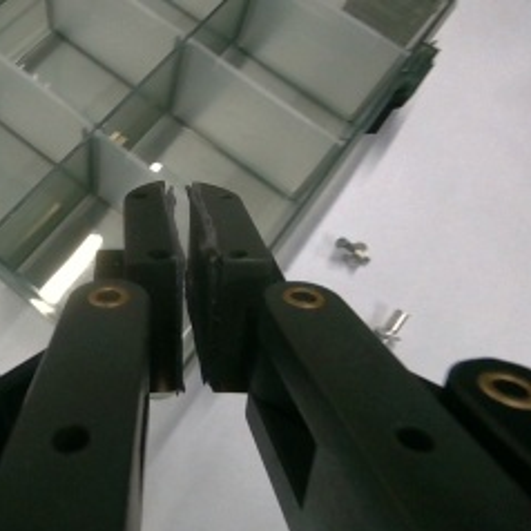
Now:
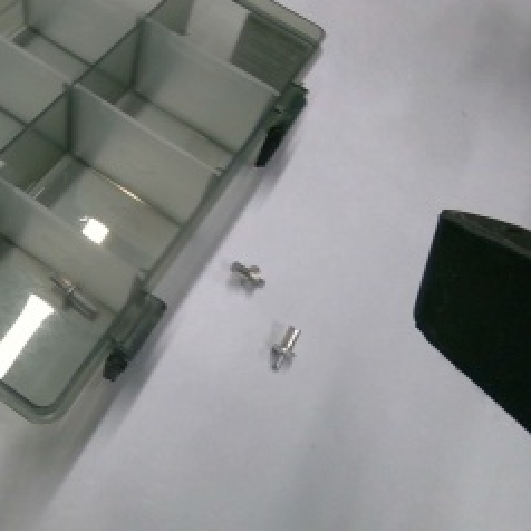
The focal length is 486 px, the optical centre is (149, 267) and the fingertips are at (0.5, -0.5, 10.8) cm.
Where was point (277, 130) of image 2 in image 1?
[400, 94]
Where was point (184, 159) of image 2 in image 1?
[302, 126]
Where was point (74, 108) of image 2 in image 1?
[183, 64]
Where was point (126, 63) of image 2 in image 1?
[233, 15]
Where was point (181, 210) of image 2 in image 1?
[288, 180]
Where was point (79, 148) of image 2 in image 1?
[179, 107]
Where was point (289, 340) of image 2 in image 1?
[395, 323]
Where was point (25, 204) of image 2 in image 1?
[135, 167]
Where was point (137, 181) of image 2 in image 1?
[239, 146]
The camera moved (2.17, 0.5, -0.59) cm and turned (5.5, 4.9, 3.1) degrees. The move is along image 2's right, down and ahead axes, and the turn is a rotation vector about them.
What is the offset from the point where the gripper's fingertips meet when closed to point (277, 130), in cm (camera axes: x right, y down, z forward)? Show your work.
In image 1: (400, 94)
Lens distortion: small
Without the rotation = (400, 94) rotated by (-5.5, -4.9, -3.1) degrees = (335, 139)
Parallax in x = 335 - 277 = 58 px
Pixels from centre = 335 - 149 = 186 px
Depth = (focal length * move right - pixels from centre * move ahead) / parallax = (486 * 2.17 - 186 * (-0.59)) / 58 = (1054.62 - (-109.74)) / 58 = 1164.36 / 58 = 20.1 cm
Right of the camera = (x - centre x) * depth / focal length = (277 - 149) * 20.1 / 486 = 5.3 cm
Down from the camera = (y - centre y) * depth / focal length = (130 - 267) * 20.1 / 486 = -5.7 cm
Offset = (right, down, depth) - fingertips = (5.3, -5.7, 20.1) - (0.5, -0.5, 10.8) = (4.8, -5.2, 9.3) cm
If I closed now, would that point be between the fingertips? no
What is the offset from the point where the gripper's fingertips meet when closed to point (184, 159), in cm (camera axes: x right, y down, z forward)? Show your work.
In image 1: (302, 126)
Lens distortion: small
Without the rotation = (302, 126) rotated by (-5.5, -4.9, -3.1) degrees = (248, 171)
Parallax in x = 248 - 184 = 64 px
Pixels from centre = 248 - 149 = 99 px
Depth = (focal length * move right - pixels from centre * move ahead) / parallax = (486 * 2.17 - 99 * (-0.59)) / 64 = (1054.62 - (-58.41)) / 64 = 1113.03 / 64 = 17.4 cm
Right of the camera = (x - centre x) * depth / focal length = (184 - 149) * 17.4 / 486 = 1.3 cm
Down from the camera = (y - centre y) * depth / focal length = (159 - 267) * 17.4 / 486 = -3.9 cm
Offset = (right, down, depth) - fingertips = (1.3, -3.9, 17.4) - (0.5, -0.5, 10.8) = (0.8, -3.4, 6.6) cm
If I closed now, would that point be between the fingertips? no
